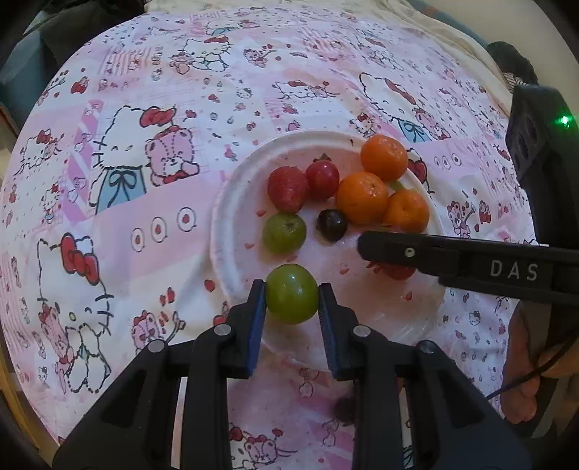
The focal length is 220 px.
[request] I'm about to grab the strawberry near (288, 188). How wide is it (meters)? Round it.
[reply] Around 0.03 m across.
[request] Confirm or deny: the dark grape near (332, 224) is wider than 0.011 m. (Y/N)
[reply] Y
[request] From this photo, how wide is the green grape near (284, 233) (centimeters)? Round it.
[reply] Just about 3 cm.
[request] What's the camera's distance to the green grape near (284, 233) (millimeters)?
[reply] It's 147 mm away.
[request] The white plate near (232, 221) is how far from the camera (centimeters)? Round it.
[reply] I'd estimate 15 cm.
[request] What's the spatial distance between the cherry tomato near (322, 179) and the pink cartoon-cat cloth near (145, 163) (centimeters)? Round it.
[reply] I'd say 15 cm.
